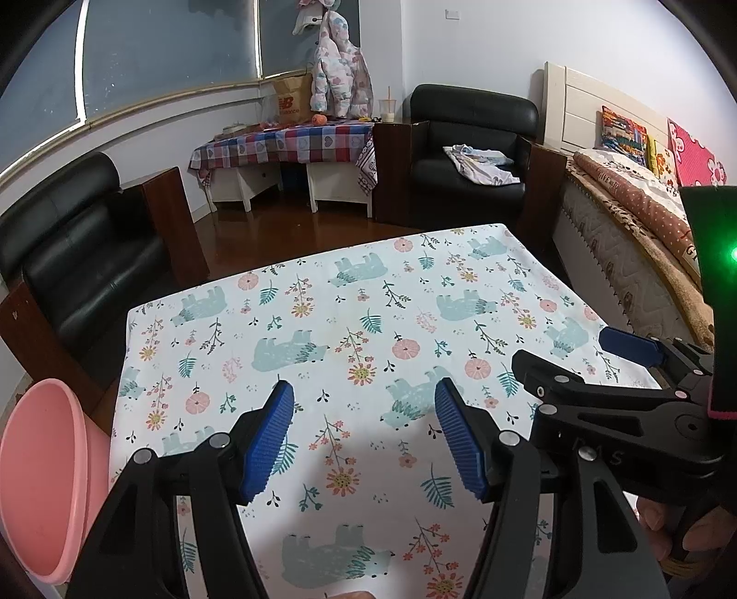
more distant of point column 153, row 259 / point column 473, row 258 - point column 153, row 259
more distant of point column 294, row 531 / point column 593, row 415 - point column 294, row 531
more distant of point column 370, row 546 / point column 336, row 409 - point column 336, row 409
